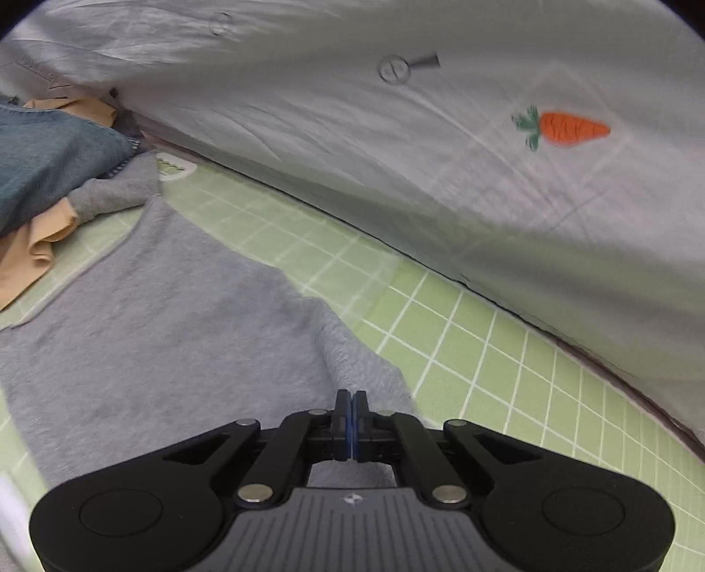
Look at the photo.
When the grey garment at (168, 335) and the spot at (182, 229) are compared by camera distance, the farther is the spot at (182, 229).
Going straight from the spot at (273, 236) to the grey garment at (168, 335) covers 0.136 m.
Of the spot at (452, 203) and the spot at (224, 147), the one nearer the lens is the spot at (452, 203).
